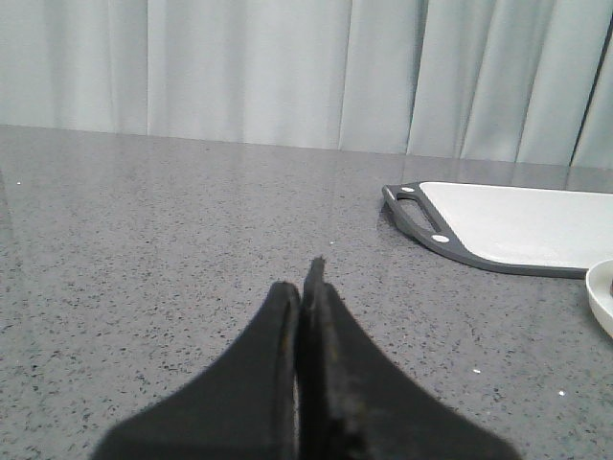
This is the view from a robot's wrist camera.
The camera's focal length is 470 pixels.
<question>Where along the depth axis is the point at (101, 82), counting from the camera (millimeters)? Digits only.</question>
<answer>750</answer>
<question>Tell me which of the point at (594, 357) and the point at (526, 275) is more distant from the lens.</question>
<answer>point at (526, 275)</answer>
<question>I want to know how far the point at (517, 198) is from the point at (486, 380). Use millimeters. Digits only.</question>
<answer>364</answer>
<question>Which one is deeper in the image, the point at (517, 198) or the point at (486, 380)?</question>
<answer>point at (517, 198)</answer>
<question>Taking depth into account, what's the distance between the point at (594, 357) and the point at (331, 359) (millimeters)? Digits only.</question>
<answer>273</answer>
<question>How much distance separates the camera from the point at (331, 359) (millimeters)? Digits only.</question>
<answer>81</answer>
